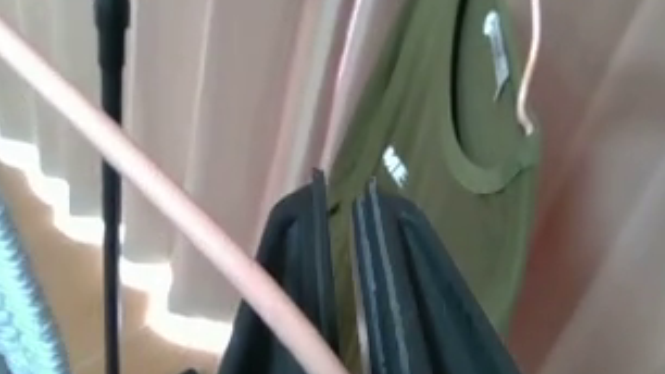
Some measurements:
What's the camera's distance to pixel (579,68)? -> 60.8 centimeters
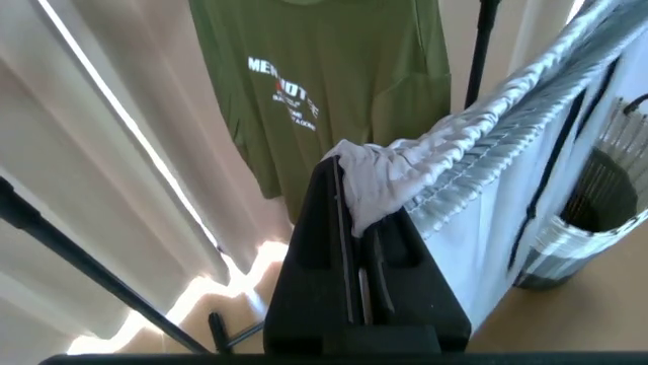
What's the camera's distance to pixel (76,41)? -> 47.1 centimeters
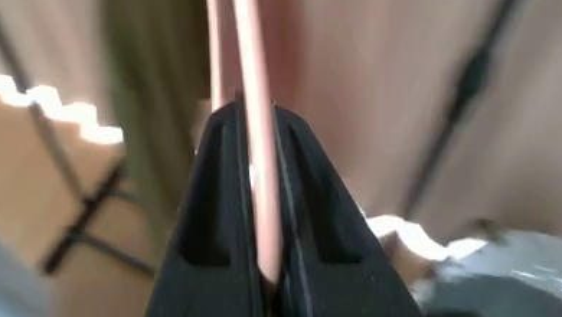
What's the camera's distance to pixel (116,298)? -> 103.3 centimeters
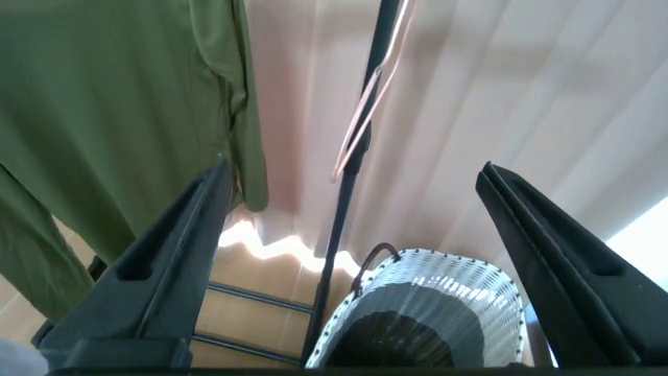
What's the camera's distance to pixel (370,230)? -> 103.3 centimeters
